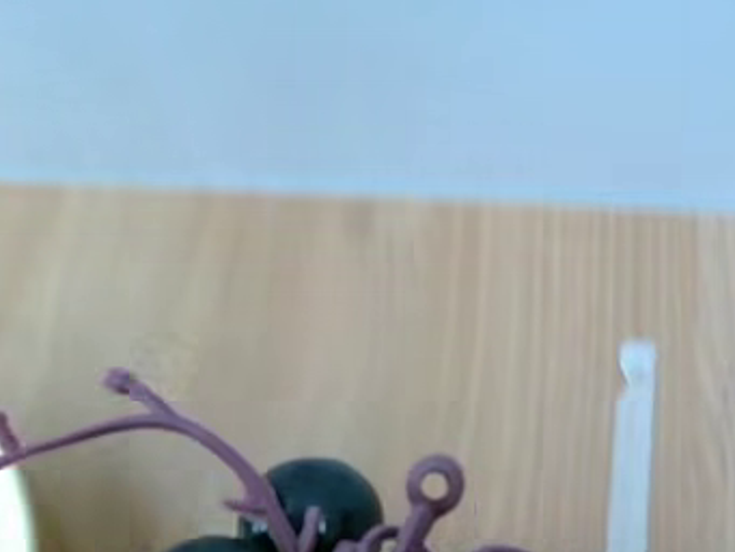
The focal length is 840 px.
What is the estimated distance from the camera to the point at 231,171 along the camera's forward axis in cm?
34.7

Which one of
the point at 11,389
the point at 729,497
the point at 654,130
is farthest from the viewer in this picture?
the point at 11,389

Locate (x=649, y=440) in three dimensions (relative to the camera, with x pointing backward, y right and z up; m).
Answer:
(-0.268, 0.094, -0.055)

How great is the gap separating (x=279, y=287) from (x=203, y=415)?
58 mm

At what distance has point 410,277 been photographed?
0.320m

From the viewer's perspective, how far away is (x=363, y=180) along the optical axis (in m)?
0.335

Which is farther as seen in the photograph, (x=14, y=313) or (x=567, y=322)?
(x=14, y=313)

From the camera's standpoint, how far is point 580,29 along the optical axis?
0.249 meters

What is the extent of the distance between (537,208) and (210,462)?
0.156m

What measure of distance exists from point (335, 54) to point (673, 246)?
0.456ft

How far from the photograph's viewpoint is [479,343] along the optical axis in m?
0.300

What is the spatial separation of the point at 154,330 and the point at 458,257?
0.121 m

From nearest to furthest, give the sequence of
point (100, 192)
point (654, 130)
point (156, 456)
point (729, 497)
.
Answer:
point (729, 497), point (654, 130), point (156, 456), point (100, 192)

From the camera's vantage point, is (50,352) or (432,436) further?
(50,352)

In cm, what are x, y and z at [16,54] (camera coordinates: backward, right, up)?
(-31.1, -12.4, 7.7)

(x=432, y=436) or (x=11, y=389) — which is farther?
(x=11, y=389)

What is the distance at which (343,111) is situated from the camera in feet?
0.988

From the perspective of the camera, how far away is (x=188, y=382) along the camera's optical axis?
1.031 ft

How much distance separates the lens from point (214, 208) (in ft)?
1.167

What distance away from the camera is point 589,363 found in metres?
0.287

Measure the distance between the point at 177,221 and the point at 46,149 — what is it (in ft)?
0.202

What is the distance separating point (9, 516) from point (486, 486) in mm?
144

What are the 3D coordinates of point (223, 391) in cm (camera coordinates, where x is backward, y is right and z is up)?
(-31.0, -5.3, -4.3)
